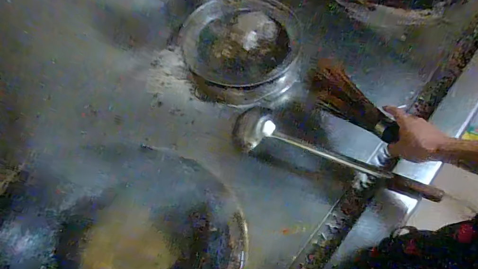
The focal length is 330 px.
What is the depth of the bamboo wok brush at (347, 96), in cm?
69.5
